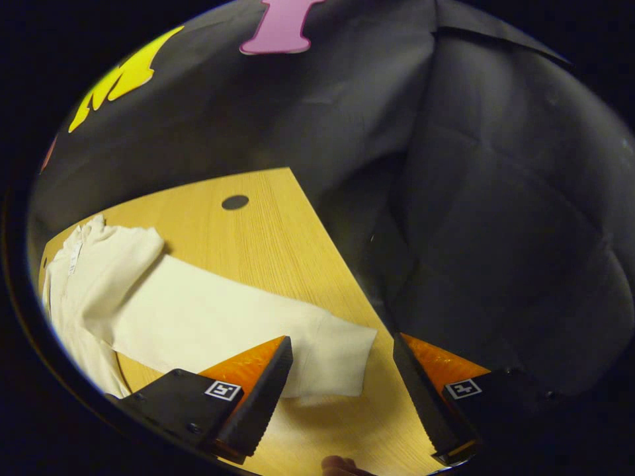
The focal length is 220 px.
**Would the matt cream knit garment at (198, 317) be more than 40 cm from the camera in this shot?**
No.

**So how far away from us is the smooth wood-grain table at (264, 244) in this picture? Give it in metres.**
Depth: 0.300 m.

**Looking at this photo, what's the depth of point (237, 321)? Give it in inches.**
It's 7.6 in away.

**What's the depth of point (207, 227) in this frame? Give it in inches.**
It's 12.4 in away.

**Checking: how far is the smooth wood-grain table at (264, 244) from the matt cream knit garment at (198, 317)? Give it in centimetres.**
approx 15.0 cm

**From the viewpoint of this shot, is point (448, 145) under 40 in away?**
Yes.

